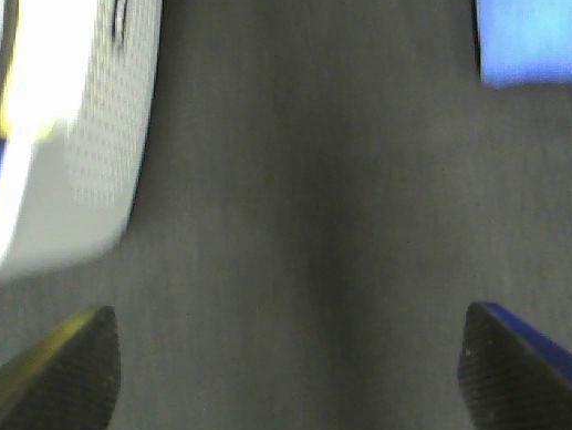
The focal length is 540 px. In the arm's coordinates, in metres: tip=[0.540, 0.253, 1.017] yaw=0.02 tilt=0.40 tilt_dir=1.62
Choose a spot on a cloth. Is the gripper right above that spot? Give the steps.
Cloth: pixel (561, 19)
Going straight down, the gripper lands at: (287, 256)
Offset right in the picture: about 0.183 m
Offset up in the picture: about 0.165 m
Picture right, in the arm's axes = (cos(yaw), sin(yaw)) = (cos(0.02), sin(0.02)) = (1.000, 0.020)
Picture up, in the arm's axes = (-sin(yaw), cos(yaw)) = (-0.020, 1.000)
Move = offset right * picture right + offset up * picture up = 0.183 * (1.000, 0.020) + 0.165 * (-0.020, 1.000) = (0.180, 0.169) m
Target = tip + move = (0.540, 0.253) + (0.180, 0.169) = (0.720, 0.422) m
Length of the move = sqrt(0.180^2 + 0.169^2) = 0.247 m
Lined up (within 0.02 m)? 0.247 >= 0.02, so no
